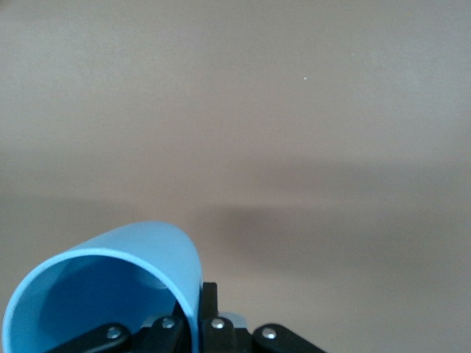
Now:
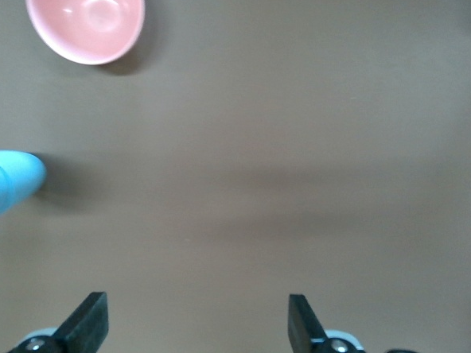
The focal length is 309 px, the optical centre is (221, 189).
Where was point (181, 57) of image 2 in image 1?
out of view
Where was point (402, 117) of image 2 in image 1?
[381, 114]
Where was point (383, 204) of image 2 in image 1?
[342, 243]
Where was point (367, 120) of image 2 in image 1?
[325, 115]
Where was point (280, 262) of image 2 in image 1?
hidden
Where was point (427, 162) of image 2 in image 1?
[415, 187]
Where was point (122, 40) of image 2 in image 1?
out of view
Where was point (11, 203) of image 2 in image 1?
out of view
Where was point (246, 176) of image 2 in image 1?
[138, 185]
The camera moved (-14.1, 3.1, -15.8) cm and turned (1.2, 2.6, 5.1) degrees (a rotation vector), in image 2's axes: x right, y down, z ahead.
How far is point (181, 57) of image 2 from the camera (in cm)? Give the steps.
Same point in image 1: out of view, so can't triangulate
Depth by eye ≈ 43.6 cm
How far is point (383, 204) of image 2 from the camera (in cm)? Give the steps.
Same point in image 1: (342, 243)
Lens distortion: small
Without the rotation = (342, 243) rotated by (-1.2, -2.6, -5.1) degrees = (331, 238)
Parallax in x = 331 - 383 = -52 px
Pixels from centre = 331 - 221 = 110 px
Depth = (focal length × move right - pixels from centre × move ahead) / parallax = (309 × (-14.1) - 110 × (-15.8)) / (-52) = (-4356.9 - (-1738)) / (-52) = -2618.9 / (-52) = 50.4 cm
